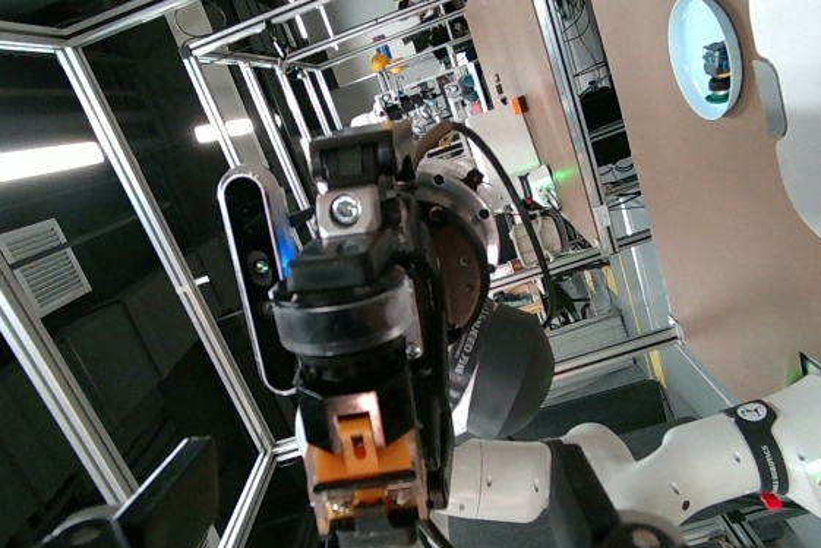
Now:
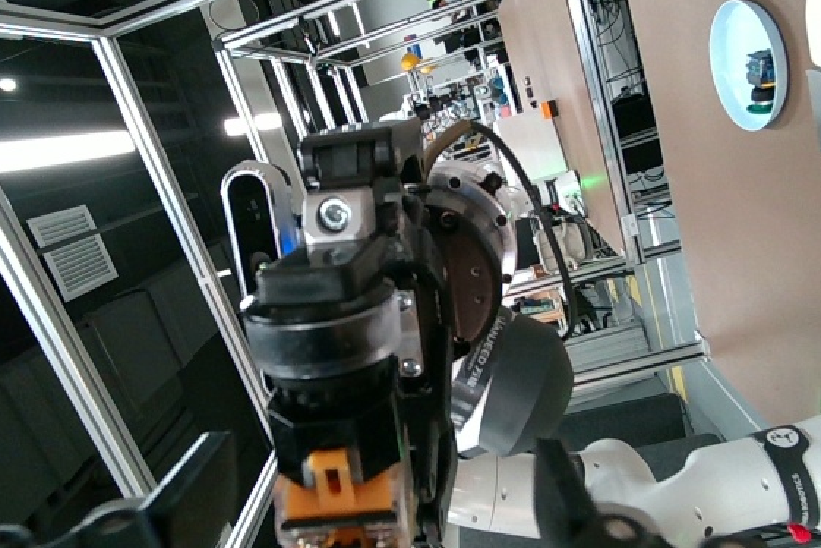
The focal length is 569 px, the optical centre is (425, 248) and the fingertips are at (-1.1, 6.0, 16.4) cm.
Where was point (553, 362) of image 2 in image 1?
[535, 347]
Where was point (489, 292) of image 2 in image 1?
[478, 280]
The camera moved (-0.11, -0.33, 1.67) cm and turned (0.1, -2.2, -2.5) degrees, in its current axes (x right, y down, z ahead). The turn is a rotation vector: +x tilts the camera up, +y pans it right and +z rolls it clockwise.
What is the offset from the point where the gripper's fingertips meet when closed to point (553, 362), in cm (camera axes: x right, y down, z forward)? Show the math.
Match in image 1: (535, 347)
Lens distortion: small
Without the rotation = (535, 347) rotated by (-0.1, 2.2, 2.5) degrees = (553, 354)
Parallax in y = 354 − 362 = -8 px, too small to triangulate
Depth ≈ 36.9 cm
Right of the camera = (x − centre x) × depth ÷ focal length = (553 − 425) × 36.9 ÷ 569 = 8.3 cm
Down from the camera = (y − centre y) × depth ÷ focal length = (362 − 248) × 36.9 ÷ 569 = 7.4 cm
Offset = (right, down, depth) − fingertips = (8.3, 7.4, 36.9) − (-1.1, 6.0, 16.4) = (9.4, 1.4, 20.5) cm
Between the fingers? no
